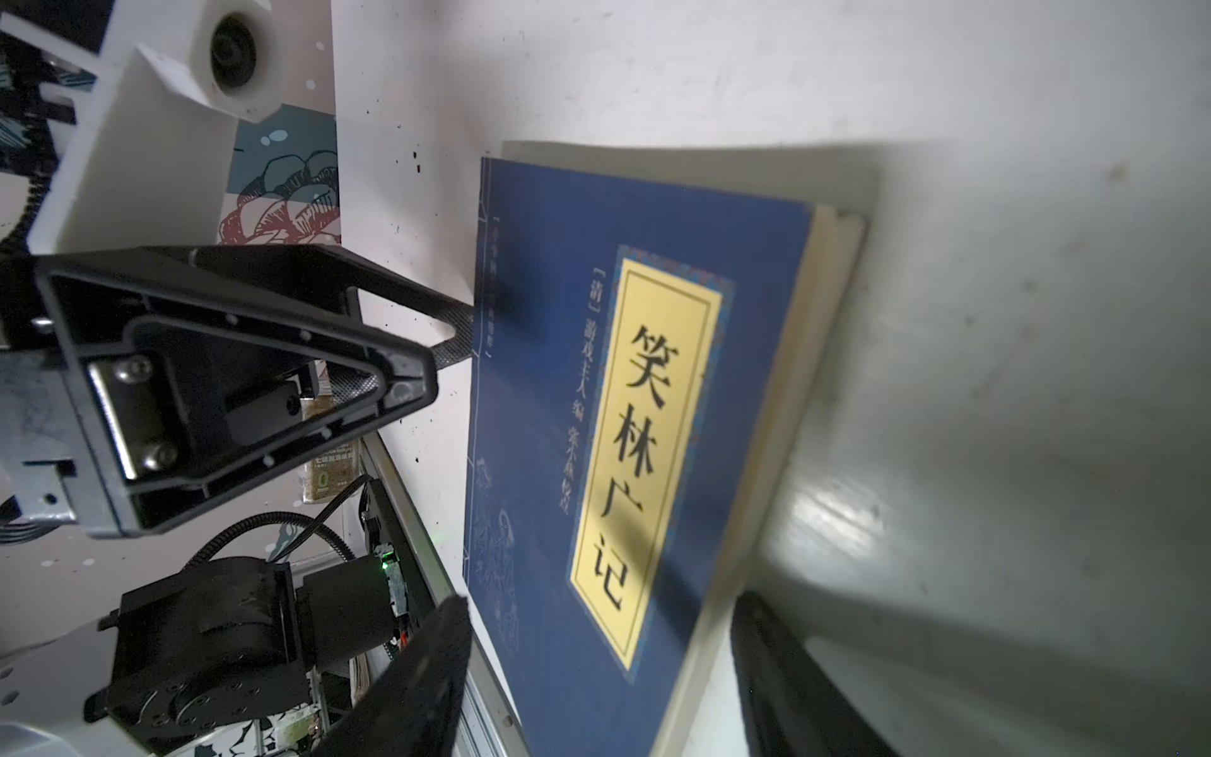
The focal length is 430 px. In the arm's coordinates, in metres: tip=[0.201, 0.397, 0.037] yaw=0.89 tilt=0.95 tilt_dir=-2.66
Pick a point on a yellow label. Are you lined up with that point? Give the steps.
Yellow label: pixel (666, 311)
Going straight down, the gripper lands at: (641, 591)
Offset right in the picture ≈ 0.009 m
Offset up in the picture ≈ 0.062 m
Picture right, in the arm's axes = (cos(yaw), sin(yaw)) = (cos(0.89), sin(0.89)) = (0.629, 0.777)
Picture up, in the arm's axes = (-sin(yaw), cos(yaw)) = (-0.777, 0.629)
Move = offset right · picture right + offset up · picture up = 0.009 · (0.629, 0.777) + 0.062 · (-0.777, 0.629) = (-0.043, 0.046) m
Target = tip + move = (0.201, 0.397) + (-0.043, 0.046) = (0.158, 0.443) m
Distance to move = √((-0.043)² + 0.046²) = 0.063 m
Lined up (within 0.02 m)? 0.063 ≥ 0.02, so no
